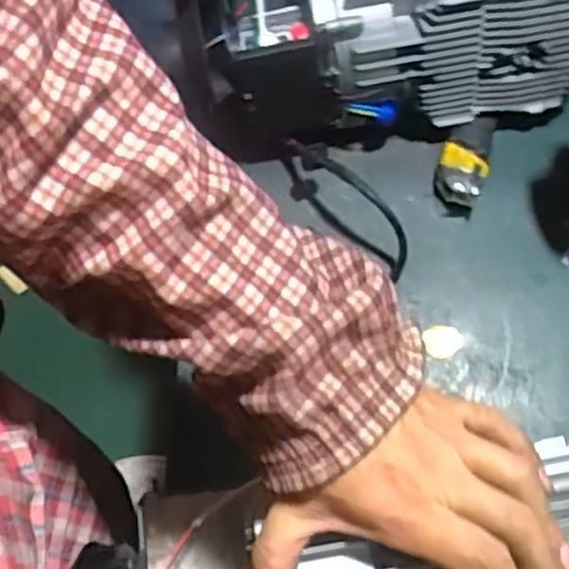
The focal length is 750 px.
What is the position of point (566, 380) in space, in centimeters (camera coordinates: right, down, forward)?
(20.6, 7.0, 54.4)

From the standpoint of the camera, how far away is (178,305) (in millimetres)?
297

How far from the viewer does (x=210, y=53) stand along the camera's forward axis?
556 mm

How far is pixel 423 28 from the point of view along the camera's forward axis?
1.728ft

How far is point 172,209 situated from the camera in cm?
28.1

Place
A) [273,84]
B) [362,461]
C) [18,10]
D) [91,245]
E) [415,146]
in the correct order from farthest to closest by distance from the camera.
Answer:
[415,146]
[273,84]
[362,461]
[91,245]
[18,10]

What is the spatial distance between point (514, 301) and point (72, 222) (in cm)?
38.5

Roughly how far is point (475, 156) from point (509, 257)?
0.084 m

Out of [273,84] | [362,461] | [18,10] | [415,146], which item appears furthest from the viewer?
[415,146]

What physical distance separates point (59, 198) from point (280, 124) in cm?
34.1

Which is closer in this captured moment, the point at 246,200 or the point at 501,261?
the point at 246,200

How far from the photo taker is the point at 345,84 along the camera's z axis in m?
0.557

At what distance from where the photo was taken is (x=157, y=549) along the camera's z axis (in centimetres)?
46.2

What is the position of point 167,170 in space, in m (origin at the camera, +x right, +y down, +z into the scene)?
(-0.043, -0.042, 0.278)

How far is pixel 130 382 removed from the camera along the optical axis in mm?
1337

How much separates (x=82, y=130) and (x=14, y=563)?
0.591ft

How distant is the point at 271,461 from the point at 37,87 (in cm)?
18.2

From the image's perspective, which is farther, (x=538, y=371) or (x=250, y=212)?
(x=538, y=371)

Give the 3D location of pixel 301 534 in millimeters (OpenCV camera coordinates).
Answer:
(8, 111, 337)

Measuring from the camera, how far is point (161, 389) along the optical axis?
1333 millimetres

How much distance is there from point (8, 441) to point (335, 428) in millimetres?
163

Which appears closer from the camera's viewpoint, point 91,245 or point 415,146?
point 91,245

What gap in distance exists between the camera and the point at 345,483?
12.69 inches
